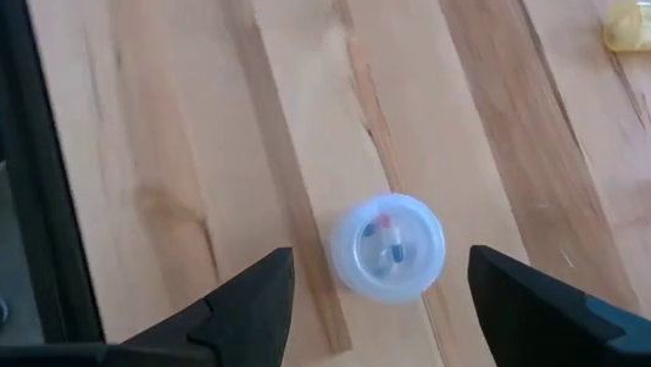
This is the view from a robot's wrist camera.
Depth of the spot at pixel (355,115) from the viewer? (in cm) ~18.2 centimeters
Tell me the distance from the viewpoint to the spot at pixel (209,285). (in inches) ~6.6 inches
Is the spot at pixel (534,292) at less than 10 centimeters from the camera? yes
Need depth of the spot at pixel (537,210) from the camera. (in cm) ~17.8 centimeters
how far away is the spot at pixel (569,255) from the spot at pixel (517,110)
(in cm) ~7.3 centimeters
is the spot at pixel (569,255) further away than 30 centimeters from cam no
